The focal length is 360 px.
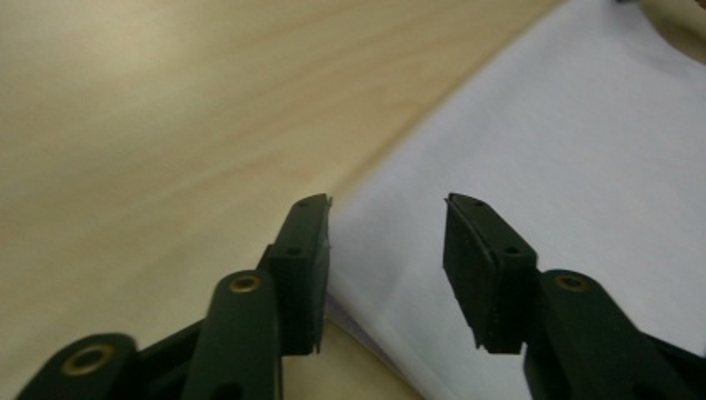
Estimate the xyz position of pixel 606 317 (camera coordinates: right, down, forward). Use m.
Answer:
(0.041, 0.019, 0.059)

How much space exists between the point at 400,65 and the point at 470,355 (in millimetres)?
163

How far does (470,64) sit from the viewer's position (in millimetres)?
237

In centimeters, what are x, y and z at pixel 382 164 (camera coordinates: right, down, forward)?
(1.4, -1.7, 17.4)

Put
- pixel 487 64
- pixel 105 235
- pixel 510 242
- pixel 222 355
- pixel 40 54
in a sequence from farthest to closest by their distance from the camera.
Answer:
pixel 487 64
pixel 40 54
pixel 105 235
pixel 510 242
pixel 222 355

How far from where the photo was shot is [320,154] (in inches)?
6.66

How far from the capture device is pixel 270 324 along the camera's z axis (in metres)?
0.060

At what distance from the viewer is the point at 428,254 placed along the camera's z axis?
15.7 cm

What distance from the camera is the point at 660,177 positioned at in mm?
231

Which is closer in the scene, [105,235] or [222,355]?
[222,355]

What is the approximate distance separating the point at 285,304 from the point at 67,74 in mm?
158

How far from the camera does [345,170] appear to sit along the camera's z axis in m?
0.168

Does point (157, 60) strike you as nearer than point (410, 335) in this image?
No

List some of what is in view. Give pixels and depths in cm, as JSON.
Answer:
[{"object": "cloth", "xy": [551, 167], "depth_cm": 20.9}]

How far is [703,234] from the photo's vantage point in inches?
8.45

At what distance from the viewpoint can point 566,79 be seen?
0.257 metres

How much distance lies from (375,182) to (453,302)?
0.202 feet

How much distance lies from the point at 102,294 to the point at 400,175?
125 millimetres
